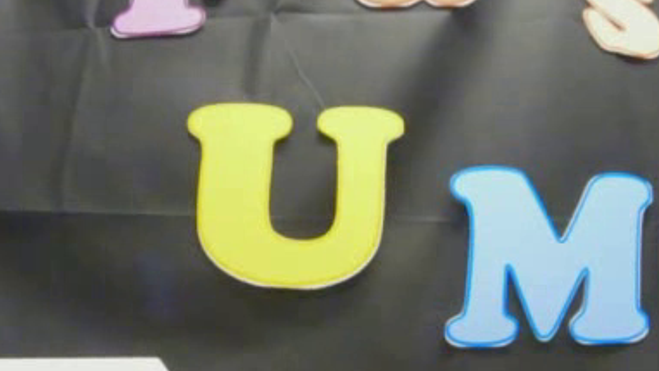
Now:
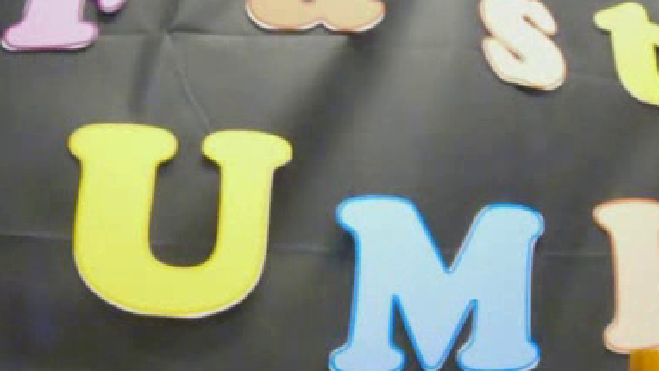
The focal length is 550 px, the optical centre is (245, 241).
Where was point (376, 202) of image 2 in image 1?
[489, 173]
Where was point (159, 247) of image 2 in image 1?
[279, 221]
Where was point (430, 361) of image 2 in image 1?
[542, 330]
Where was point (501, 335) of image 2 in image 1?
[611, 305]
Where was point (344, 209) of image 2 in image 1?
[457, 181]
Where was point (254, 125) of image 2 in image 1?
[366, 100]
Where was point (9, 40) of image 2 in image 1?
[118, 28]
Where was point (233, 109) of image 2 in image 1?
[345, 86]
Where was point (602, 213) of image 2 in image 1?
out of view
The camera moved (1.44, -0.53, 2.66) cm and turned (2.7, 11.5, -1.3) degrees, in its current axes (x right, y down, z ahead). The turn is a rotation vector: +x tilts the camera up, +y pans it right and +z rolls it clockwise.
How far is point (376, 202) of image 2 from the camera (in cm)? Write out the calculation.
In image 1: (489, 173)
Lens distortion: too large to triangulate
Depth by eye ≈ 84.2 cm
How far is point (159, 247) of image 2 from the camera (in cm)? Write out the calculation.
In image 1: (279, 221)
Lens distortion: small
With the camera's turn undone = (279, 221) rotated by (-2.7, -11.5, 1.3) degrees = (168, 246)
Parallax in x = 168 - 159 = 9 px, too small to triangulate
Depth by eye ≈ 85.0 cm
